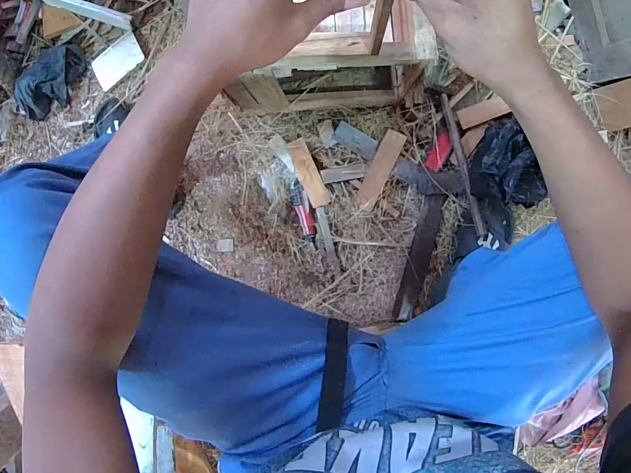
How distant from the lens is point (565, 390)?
0.357 m

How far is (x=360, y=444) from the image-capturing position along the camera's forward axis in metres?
0.291

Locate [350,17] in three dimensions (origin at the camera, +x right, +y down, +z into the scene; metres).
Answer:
(0.040, -0.279, 0.459)

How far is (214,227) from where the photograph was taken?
0.780m

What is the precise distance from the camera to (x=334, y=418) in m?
0.385

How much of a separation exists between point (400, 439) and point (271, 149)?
1.783ft

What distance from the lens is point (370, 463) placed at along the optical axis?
28.2cm

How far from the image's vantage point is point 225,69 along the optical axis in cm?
23.9

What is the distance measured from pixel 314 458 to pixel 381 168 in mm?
518

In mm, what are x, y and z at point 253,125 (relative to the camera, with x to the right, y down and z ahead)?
(-118, -203, 718)

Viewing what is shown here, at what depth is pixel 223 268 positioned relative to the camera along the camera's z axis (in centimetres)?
78.1

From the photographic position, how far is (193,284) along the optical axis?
1.286 feet

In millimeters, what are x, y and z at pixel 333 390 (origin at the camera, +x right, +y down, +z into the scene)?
(16, 164, 406)

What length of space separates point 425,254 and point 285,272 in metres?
0.265

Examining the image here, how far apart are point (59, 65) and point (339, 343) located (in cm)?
81.2

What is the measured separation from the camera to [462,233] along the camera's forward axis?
0.699 meters
